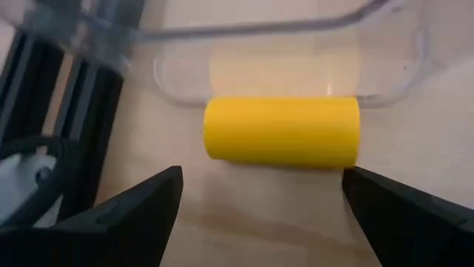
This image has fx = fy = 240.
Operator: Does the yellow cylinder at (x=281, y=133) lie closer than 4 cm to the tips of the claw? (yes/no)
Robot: Yes
